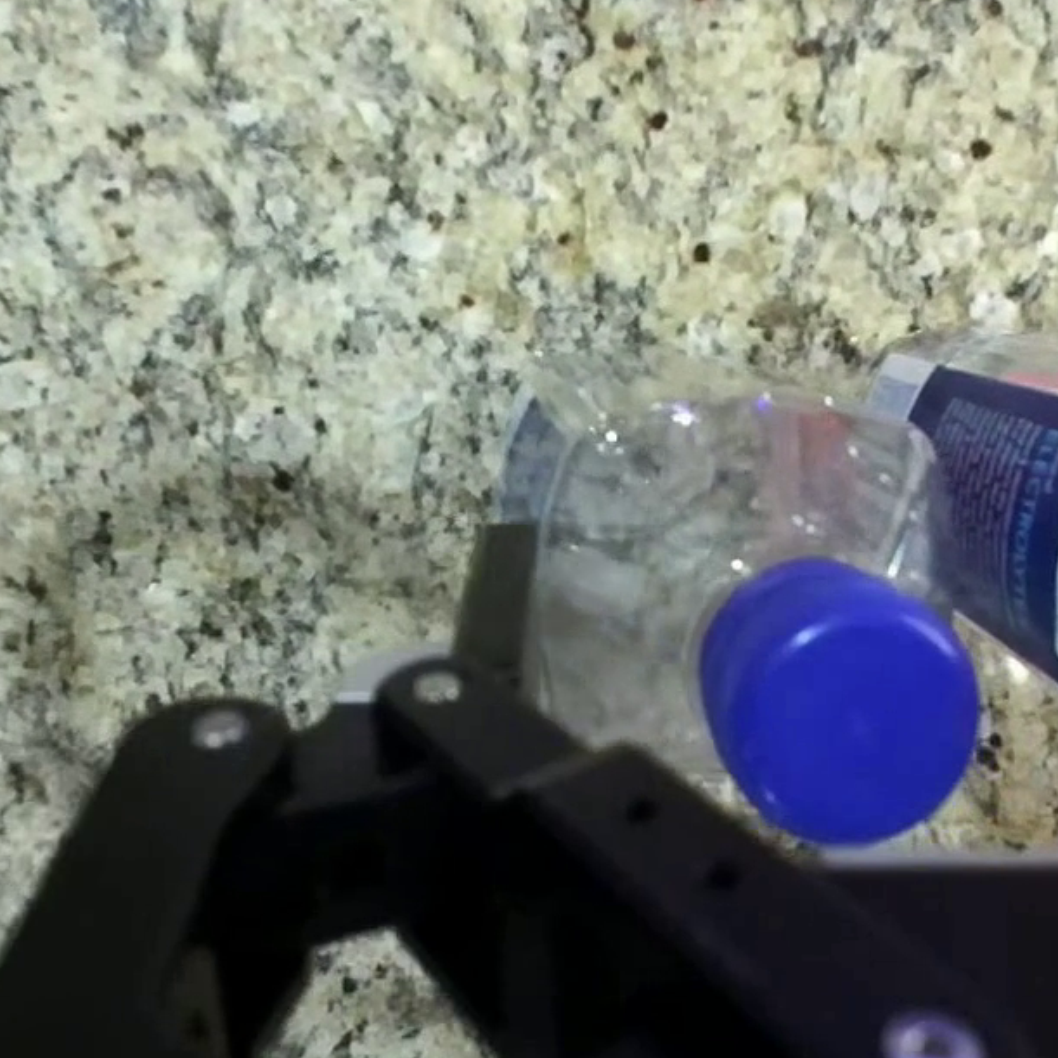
So how far away from us is the blue cap seen at (832,657) in this picture (inches)?
5.6 inches.
Looking at the picture, what's the actual width of the blue cap seen at (832,657) (inches)?
1.2 inches.
